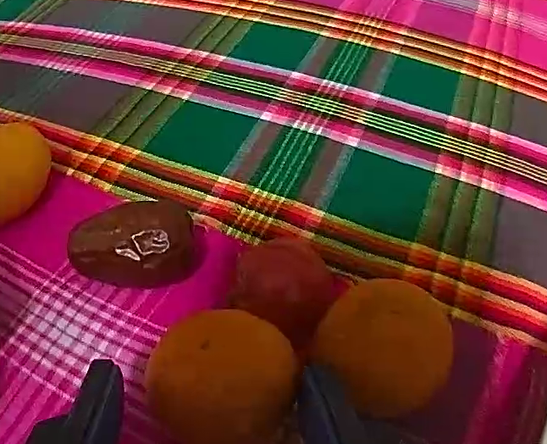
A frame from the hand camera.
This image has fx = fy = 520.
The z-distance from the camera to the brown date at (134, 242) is 146 mm.
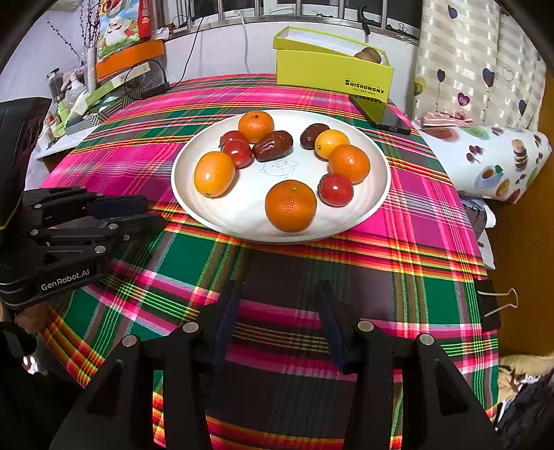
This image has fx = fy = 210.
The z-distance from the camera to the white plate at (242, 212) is 164 mm.
